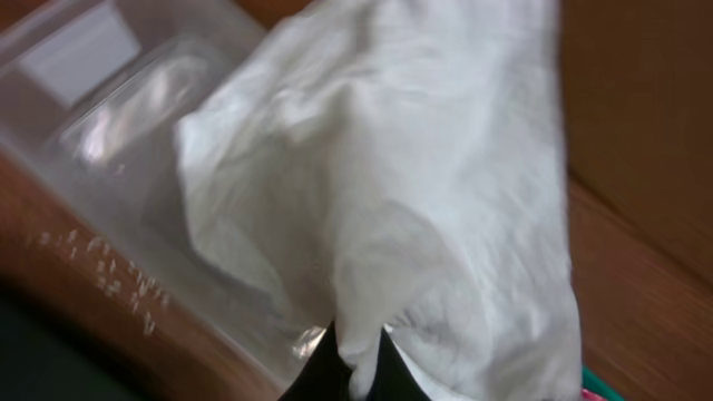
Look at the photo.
Let me know the depth of the spot at <121, 266>. Use inches. 12.7
Farther one, the spot at <587, 341> or the spot at <68, 243>? spot at <587, 341>
how about the spot at <222, 67>, is it farther than 40 in from the camera
Write 1 for yes and 0 for no. 0
What's the straight distance from the spot at <599, 297> over to the spot at <68, 243>? Use inches. 21.7
